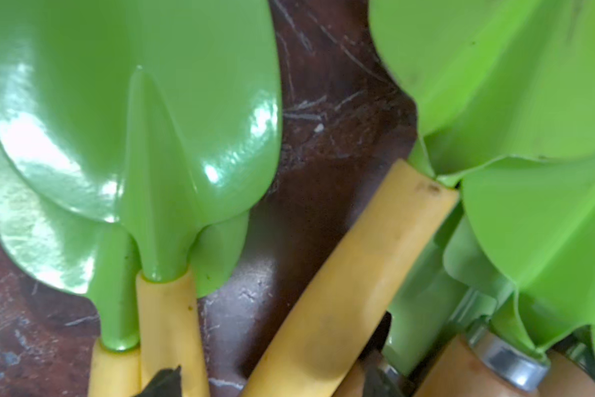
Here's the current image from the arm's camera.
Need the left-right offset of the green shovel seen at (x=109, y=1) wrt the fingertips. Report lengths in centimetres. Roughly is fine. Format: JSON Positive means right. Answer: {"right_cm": -4}
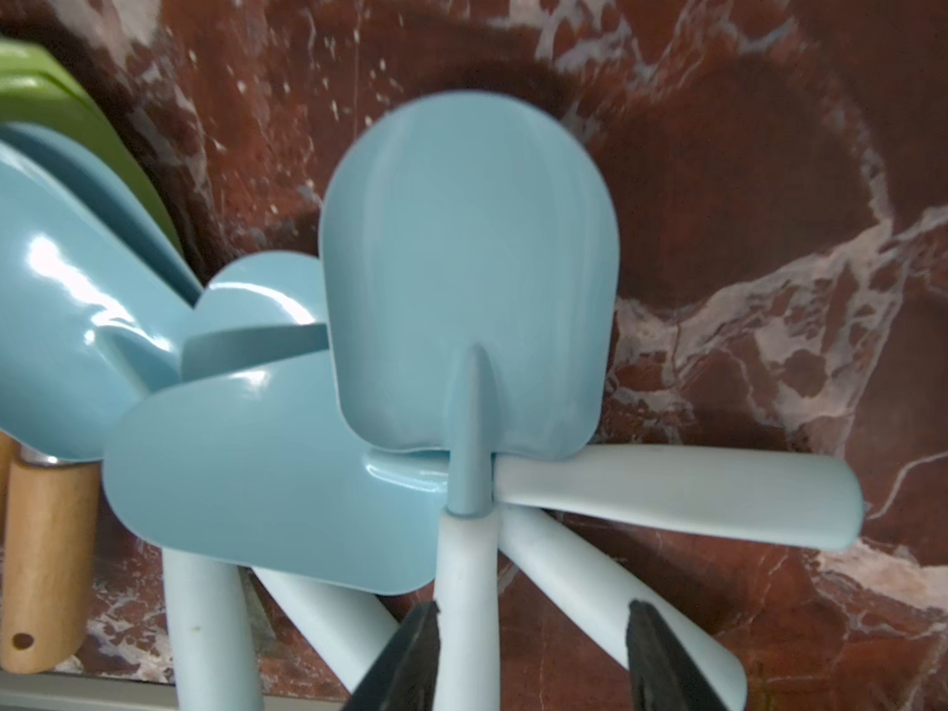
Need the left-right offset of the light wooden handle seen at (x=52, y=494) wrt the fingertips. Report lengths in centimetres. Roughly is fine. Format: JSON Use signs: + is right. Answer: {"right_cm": -17}
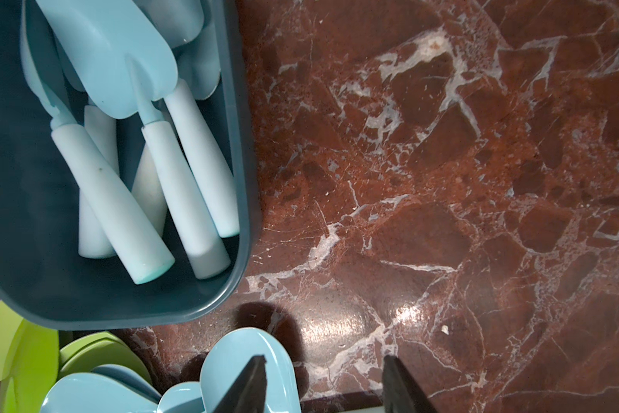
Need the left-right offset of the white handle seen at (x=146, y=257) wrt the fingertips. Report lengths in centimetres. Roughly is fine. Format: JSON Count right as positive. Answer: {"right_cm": -11}
